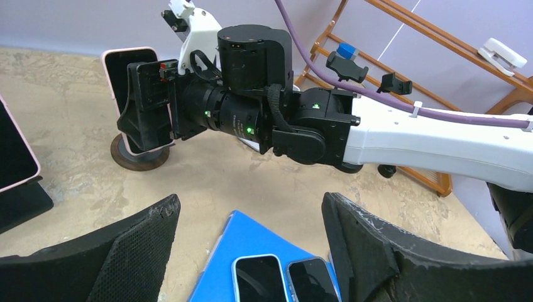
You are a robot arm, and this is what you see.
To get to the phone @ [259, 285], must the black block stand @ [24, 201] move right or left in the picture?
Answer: right
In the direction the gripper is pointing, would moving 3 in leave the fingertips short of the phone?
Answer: no
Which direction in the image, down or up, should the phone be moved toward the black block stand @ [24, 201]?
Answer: up
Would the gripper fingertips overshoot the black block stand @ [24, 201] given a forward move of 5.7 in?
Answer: yes
